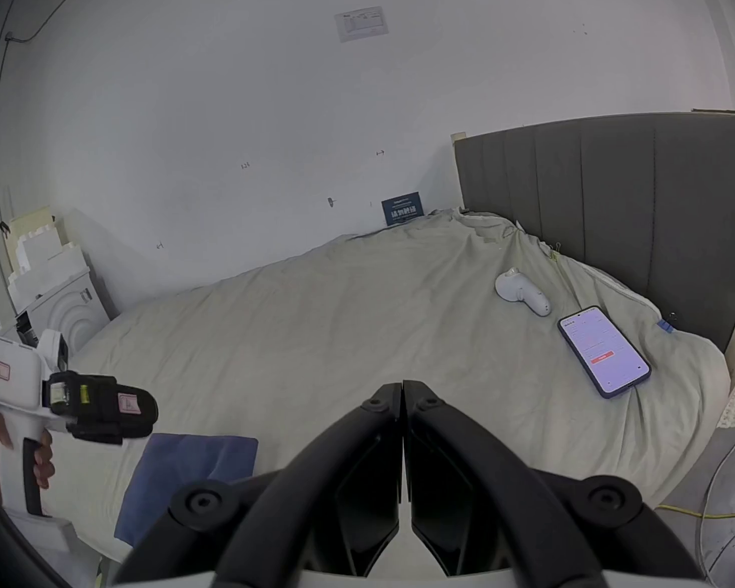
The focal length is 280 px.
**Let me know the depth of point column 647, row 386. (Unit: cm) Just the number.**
21.8

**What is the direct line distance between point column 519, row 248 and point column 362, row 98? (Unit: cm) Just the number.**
94.6

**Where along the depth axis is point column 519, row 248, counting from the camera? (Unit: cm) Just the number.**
58.8

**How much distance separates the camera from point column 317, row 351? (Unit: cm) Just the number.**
53.5

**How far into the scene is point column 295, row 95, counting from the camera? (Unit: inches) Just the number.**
40.1

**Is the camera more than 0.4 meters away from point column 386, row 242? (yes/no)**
Yes.

